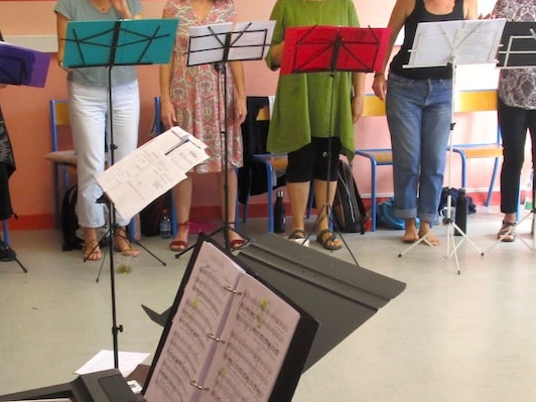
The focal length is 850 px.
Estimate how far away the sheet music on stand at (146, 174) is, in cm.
224.0
